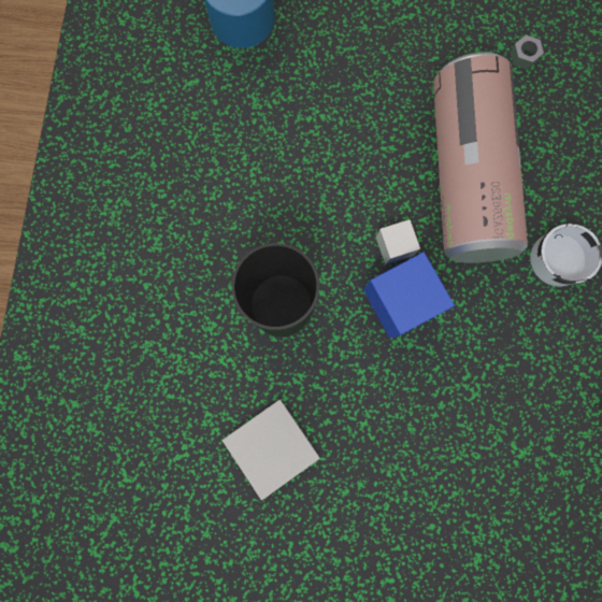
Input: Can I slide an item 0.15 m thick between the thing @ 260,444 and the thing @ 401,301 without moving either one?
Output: no
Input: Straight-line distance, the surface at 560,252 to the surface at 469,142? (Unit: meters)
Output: approx. 0.11 m
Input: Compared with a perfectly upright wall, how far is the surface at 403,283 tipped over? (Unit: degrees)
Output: approx. 90°
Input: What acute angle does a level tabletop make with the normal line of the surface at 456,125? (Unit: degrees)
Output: approx. 42°
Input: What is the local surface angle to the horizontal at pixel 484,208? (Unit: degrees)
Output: approx. 18°
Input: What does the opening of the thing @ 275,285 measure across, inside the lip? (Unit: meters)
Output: approx. 0.05 m
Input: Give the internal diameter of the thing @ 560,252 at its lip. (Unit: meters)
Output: approx. 0.04 m
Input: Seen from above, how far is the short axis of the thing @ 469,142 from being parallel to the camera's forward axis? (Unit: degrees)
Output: approx. 89°
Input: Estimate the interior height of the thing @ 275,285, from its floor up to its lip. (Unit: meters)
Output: approx. 0.08 m
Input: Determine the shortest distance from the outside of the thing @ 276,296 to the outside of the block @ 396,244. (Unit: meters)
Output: approx. 0.06 m
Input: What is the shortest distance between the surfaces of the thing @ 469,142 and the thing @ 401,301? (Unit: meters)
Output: approx. 0.02 m
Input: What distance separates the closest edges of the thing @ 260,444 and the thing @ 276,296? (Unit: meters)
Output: approx. 0.04 m
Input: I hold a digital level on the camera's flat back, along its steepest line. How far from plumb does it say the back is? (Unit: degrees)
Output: approx. 82°
